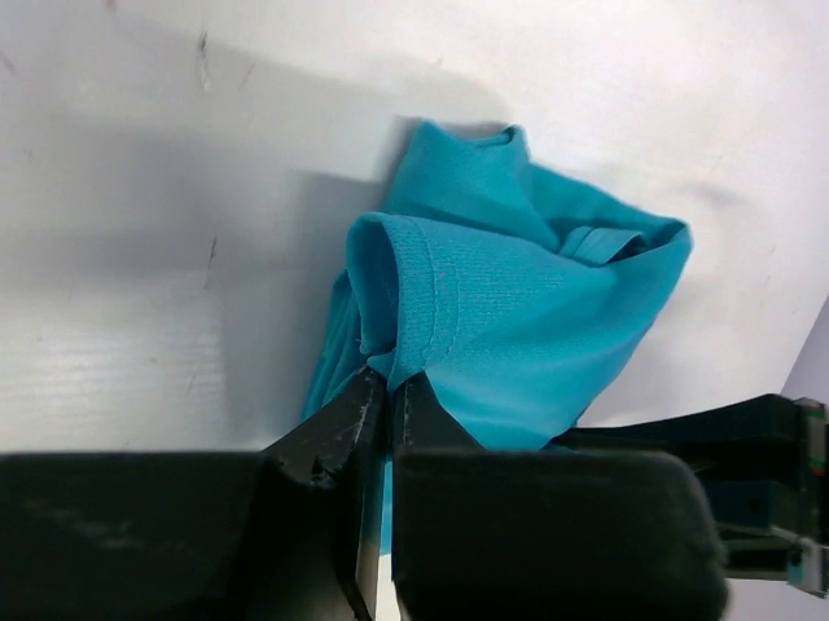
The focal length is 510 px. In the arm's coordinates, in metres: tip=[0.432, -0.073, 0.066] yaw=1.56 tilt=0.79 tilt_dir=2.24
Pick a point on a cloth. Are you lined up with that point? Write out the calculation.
Cloth: pixel (501, 278)
Going straight down, the gripper lands at: (311, 312)
Gap right in the picture ≈ 0.039 m
Gap up in the picture ≈ 0.021 m
Picture right, in the arm's axes = (cos(yaw), sin(yaw)) = (cos(1.56), sin(1.56)) = (0.011, 1.000)
Picture up, in the arm's axes = (-sin(yaw), cos(yaw)) = (-1.000, 0.011)
Move = gap right × picture right + gap up × picture up = 0.039 × (0.011, 1.000) + 0.021 × (-1.000, 0.011) = (-0.021, 0.039) m
Goal = tip + move = (0.432, -0.073) + (-0.021, 0.039) = (0.411, -0.034) m
Distance to move = √((-0.021)² + 0.039²) = 0.044 m
Lined up (within 0.02 m)? 0.044 ≥ 0.02, so no
